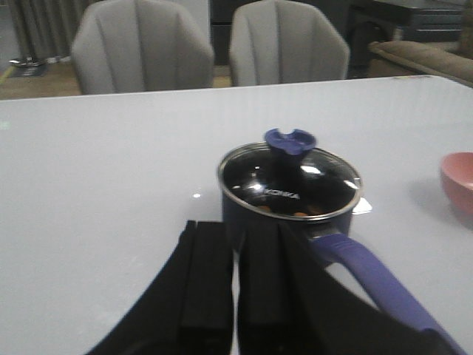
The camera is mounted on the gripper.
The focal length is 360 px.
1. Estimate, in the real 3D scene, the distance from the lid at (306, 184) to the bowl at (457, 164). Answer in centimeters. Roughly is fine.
About 29 cm.
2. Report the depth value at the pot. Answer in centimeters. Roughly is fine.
About 40 cm.
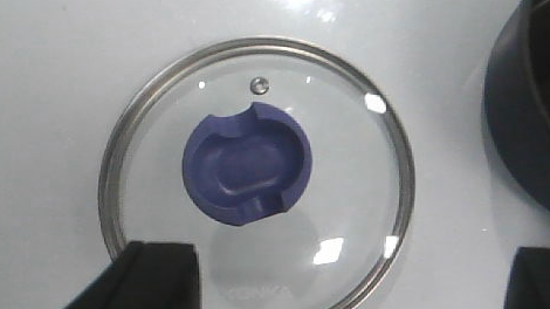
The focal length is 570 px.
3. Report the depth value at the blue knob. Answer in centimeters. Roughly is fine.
About 28 cm.
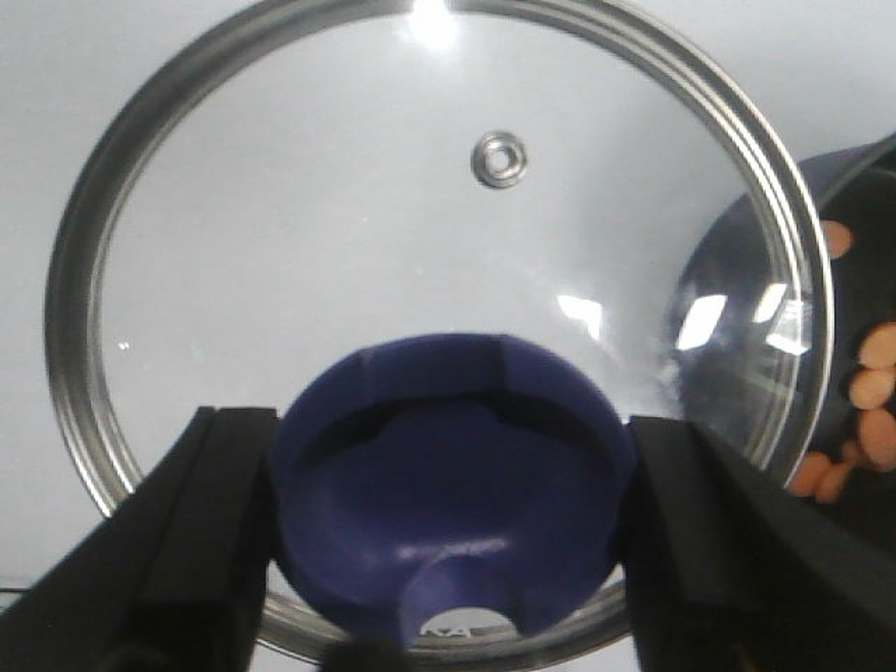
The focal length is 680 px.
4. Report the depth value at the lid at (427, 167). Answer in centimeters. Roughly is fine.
About 30 cm.
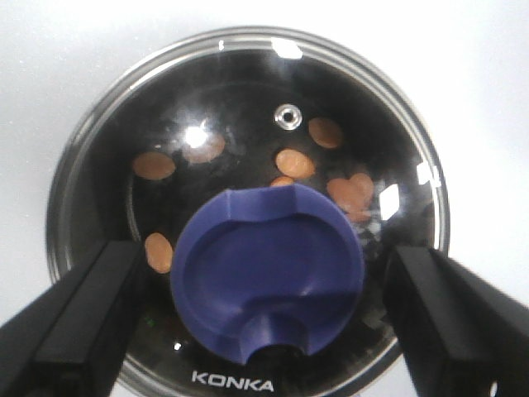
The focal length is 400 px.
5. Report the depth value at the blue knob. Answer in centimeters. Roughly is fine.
About 13 cm.
